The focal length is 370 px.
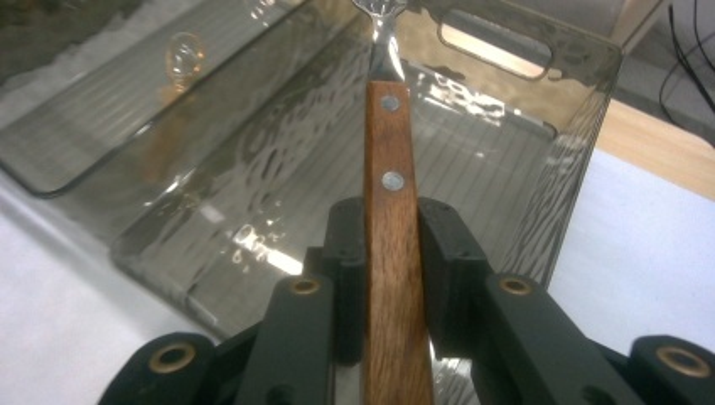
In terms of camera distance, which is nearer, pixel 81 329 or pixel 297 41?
pixel 81 329

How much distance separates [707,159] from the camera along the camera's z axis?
0.300 metres

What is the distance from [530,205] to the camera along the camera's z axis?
0.819ft

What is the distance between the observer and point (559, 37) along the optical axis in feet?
0.792

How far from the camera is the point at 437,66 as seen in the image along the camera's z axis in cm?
30.8

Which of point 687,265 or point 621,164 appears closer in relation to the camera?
point 687,265

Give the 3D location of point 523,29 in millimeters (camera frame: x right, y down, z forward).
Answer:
(115, -120, 249)

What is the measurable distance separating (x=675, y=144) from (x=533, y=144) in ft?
0.440

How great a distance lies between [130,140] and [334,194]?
0.122 metres

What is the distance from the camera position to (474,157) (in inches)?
10.70

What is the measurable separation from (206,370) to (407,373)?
38 millimetres

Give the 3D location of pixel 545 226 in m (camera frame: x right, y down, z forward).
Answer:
(0.095, 0.012, 0.183)

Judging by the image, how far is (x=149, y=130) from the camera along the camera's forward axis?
0.173m

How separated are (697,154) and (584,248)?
0.162m

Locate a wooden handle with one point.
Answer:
(388, 228)

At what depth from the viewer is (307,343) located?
0.056m

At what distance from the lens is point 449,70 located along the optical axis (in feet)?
0.998

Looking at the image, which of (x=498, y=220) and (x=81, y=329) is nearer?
(x=81, y=329)
